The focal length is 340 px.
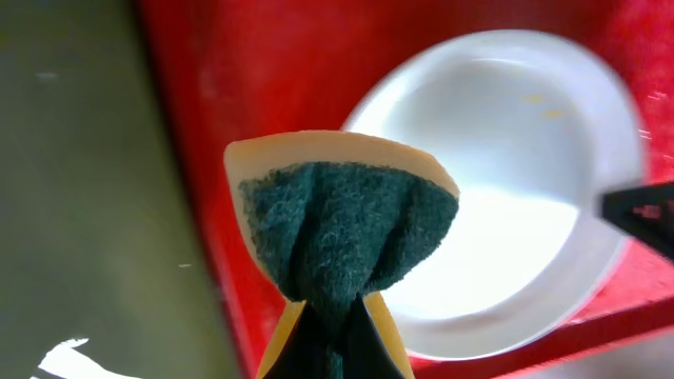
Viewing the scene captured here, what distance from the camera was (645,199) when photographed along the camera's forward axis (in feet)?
0.605

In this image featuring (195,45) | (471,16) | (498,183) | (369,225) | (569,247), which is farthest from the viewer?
(569,247)

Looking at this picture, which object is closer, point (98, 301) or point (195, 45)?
point (195, 45)

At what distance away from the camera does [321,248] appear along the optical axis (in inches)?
3.03

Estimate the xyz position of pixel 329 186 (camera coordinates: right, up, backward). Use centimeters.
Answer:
(-0.2, 0.1, -7.6)

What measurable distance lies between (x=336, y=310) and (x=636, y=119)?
237 millimetres

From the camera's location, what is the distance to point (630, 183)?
21.8 centimetres

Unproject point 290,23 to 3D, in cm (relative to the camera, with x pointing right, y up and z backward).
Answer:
(-2.3, 8.0, -16.3)

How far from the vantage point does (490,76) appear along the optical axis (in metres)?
0.185

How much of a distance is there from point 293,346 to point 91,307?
173 mm

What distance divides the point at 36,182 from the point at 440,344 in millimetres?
246

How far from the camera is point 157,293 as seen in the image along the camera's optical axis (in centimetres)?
18.5

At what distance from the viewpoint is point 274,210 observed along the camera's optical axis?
0.244 feet

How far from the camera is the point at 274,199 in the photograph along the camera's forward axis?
7.4cm

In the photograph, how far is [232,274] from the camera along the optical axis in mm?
186

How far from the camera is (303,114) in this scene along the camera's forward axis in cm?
17.5

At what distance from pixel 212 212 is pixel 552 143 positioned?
0.653ft

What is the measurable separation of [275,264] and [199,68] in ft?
0.396

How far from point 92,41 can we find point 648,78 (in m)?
0.302

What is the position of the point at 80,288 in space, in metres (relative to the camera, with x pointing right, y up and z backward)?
(-0.135, -0.052, -0.177)

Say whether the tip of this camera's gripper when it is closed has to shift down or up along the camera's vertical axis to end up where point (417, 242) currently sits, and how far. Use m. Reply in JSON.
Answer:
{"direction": "up", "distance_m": 0.021}

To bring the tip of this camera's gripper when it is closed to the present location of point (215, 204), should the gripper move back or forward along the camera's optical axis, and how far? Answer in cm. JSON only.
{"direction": "forward", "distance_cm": 8.0}

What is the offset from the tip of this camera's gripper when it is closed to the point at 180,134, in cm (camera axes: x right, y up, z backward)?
(-7.5, 6.1, -6.8)

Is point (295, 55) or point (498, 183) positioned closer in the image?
point (295, 55)

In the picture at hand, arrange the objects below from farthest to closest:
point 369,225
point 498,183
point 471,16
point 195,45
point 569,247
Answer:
point 569,247, point 498,183, point 471,16, point 195,45, point 369,225

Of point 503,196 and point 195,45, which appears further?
point 503,196

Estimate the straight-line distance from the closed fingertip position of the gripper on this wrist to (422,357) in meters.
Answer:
0.162
